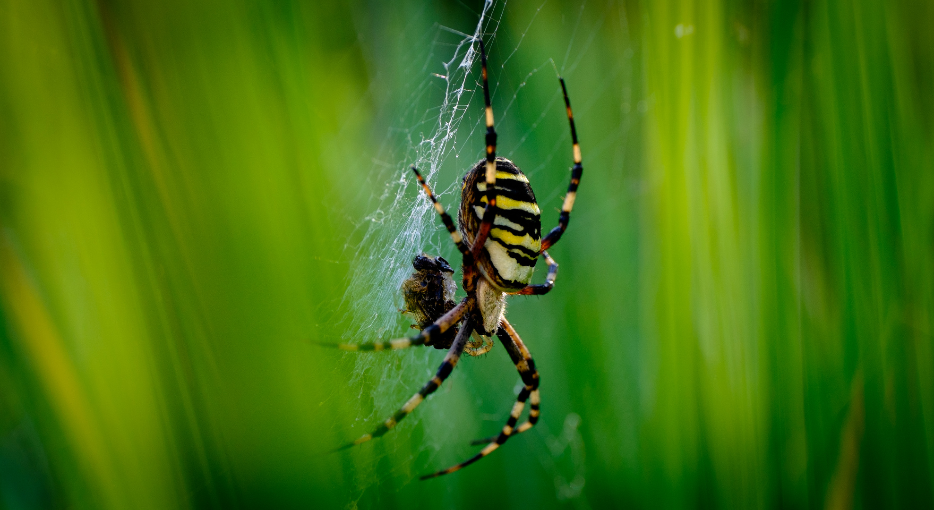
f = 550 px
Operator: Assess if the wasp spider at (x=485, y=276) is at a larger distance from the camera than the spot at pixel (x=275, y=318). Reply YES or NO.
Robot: YES.
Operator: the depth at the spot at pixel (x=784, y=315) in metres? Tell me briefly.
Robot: Around 0.044 m.
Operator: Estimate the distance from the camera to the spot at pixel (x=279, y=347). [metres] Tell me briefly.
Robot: 0.029 m or so.
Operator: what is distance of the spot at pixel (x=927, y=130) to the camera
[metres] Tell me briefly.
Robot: Somewhere near 0.041 m.
